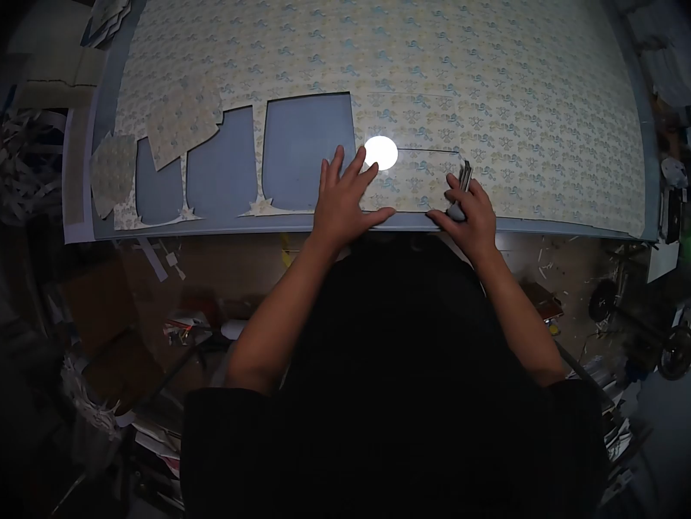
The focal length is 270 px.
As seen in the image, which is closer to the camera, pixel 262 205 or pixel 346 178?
pixel 346 178

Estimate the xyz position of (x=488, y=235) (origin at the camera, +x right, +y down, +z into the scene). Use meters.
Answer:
(0.236, -0.039, 0.392)

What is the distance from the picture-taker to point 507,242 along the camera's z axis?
1.313 m

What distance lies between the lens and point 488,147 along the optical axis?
16.10 inches

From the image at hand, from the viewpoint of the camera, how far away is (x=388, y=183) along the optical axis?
1.454 feet

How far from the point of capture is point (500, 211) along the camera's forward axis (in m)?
0.433

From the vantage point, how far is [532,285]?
4.164ft

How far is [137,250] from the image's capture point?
153.5cm

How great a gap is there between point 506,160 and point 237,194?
517 millimetres

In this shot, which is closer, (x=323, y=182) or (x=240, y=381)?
(x=240, y=381)

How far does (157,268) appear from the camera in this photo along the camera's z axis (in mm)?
1539

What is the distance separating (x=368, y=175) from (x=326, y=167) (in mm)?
74

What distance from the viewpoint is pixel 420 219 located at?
464 mm

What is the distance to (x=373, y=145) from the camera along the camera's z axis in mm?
1490

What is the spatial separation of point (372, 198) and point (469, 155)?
7.81 inches

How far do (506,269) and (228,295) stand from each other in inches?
62.33

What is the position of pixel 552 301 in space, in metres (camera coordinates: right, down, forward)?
(1.111, 0.230, 1.094)

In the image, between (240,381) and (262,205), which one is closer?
(240,381)

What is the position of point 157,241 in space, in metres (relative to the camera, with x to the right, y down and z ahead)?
(-1.307, -0.119, 1.499)

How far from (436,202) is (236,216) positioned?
376 mm

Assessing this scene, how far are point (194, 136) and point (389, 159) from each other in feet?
4.244
